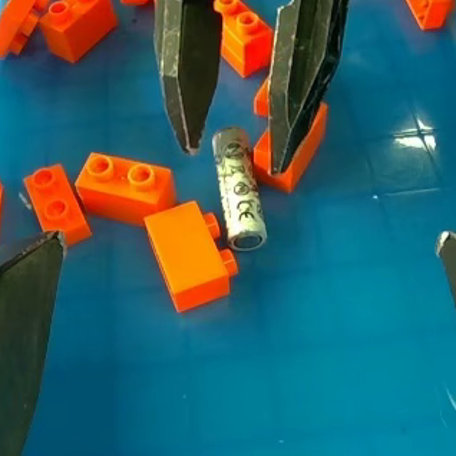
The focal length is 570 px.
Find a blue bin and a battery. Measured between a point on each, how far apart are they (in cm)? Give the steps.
Blue bin: at (363, 350), depth ≈ 18.0 cm
Battery: at (241, 185), depth ≈ 19.7 cm
Difference across the image ≈ 6.5 cm
Depth difference = 19.7 - 18.0 = 1.7 cm
Straight-line distance = √(difference across the image² + depth difference²) = √(6.5² + 1.7²) = 6.7 cm
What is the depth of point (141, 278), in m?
0.198
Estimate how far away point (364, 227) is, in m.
0.203
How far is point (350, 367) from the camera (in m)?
0.177
